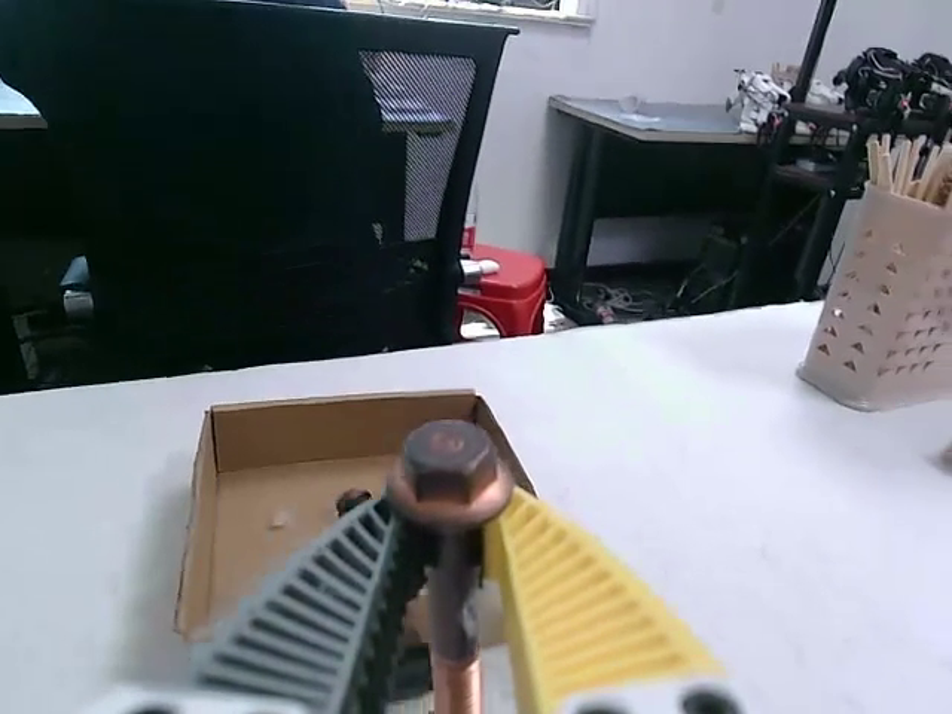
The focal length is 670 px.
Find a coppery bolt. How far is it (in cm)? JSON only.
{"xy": [451, 460], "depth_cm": 11.1}
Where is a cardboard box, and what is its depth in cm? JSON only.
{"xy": [275, 461], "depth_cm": 40.1}
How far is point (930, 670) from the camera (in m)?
0.344
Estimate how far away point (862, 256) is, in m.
0.570
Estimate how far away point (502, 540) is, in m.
0.107
